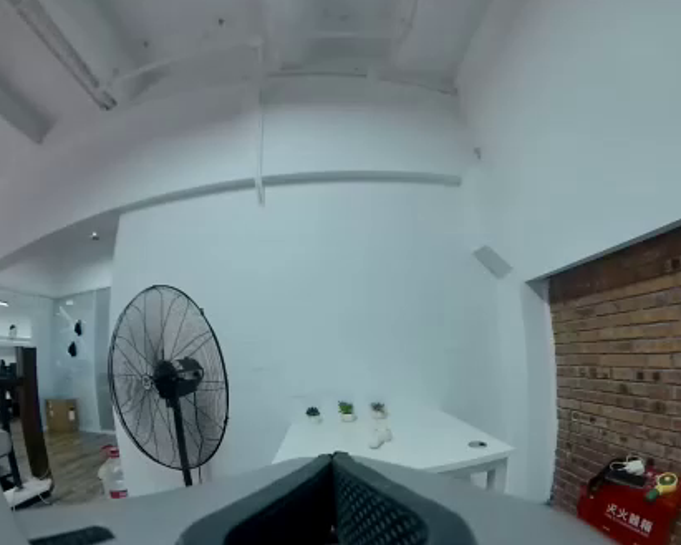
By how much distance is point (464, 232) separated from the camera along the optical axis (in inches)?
56.36

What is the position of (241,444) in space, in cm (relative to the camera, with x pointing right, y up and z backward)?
(-50.8, -83.8, -100.4)

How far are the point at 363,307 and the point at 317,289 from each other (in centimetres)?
25.4

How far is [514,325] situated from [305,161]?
147.7cm

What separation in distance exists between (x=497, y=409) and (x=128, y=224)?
2505mm

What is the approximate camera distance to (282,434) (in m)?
1.037

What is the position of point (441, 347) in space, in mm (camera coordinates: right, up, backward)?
(534, -374, -1217)

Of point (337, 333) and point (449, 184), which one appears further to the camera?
point (449, 184)

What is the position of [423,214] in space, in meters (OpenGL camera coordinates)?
(0.476, 0.347, -1.447)

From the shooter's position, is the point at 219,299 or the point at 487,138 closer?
the point at 219,299

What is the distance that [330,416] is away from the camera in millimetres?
1080

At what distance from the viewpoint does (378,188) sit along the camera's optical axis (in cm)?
148.2

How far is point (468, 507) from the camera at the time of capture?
0.052 meters

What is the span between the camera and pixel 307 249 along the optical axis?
1.339 metres

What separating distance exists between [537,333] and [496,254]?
1.580ft

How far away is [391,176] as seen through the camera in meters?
1.478

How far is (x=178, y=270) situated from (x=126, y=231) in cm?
53.3

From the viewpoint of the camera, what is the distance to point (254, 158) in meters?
1.450

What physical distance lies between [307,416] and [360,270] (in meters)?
0.790

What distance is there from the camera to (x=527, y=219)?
45.96 inches

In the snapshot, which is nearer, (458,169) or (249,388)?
(249,388)
